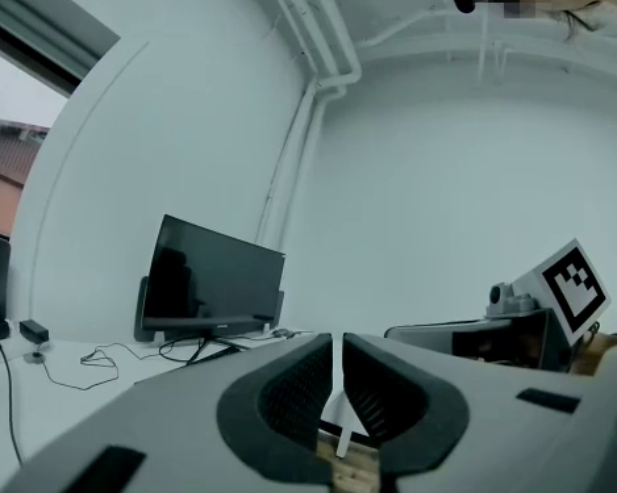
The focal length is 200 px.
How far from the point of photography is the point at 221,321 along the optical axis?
0.774 m

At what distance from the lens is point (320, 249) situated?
1.412 metres

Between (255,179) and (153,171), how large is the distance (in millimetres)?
592

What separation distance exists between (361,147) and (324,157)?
314 millimetres

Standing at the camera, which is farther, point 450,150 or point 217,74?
point 450,150

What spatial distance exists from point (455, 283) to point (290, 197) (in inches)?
48.97

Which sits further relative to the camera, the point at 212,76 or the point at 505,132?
the point at 505,132

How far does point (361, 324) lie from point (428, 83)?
6.884 ft

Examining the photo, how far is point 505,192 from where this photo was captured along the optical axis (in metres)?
0.892

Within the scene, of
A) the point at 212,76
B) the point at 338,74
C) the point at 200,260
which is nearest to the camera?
the point at 200,260

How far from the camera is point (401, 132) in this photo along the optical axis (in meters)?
1.295

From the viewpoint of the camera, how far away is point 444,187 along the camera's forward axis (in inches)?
43.18

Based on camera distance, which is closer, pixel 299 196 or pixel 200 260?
pixel 200 260

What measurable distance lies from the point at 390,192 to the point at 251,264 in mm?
999

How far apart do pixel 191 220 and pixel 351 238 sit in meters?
0.957

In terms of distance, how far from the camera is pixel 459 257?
99.3 cm

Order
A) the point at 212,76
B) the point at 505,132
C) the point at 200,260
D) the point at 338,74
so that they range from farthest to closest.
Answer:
the point at 338,74, the point at 505,132, the point at 212,76, the point at 200,260

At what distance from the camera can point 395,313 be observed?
1.118m

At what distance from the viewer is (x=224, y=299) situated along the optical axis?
780 millimetres

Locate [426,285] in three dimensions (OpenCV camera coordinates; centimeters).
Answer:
(70.3, 24.7, 106.1)

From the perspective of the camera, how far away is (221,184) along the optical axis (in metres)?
0.983

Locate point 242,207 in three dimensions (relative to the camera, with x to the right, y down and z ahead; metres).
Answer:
(-0.381, -0.224, 1.122)

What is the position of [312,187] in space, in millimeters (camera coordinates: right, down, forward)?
(26, -470, 1540)
